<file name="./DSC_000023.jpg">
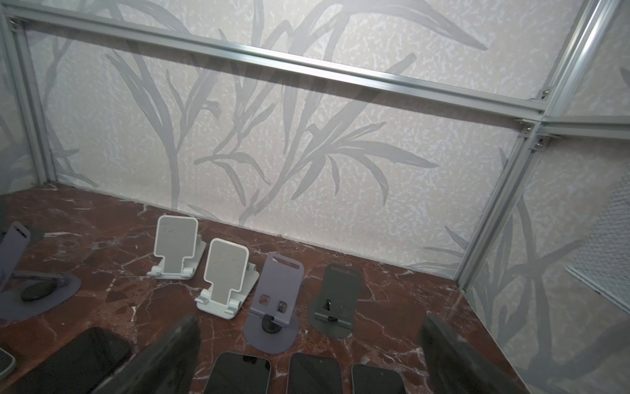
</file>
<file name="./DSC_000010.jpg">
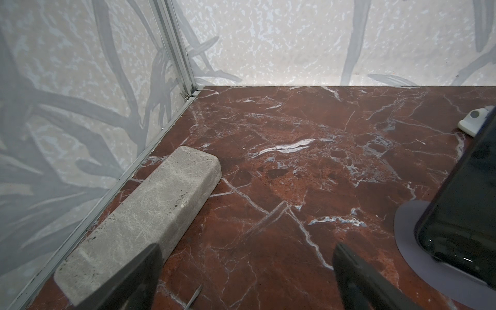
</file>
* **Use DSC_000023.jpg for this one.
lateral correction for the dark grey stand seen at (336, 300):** right
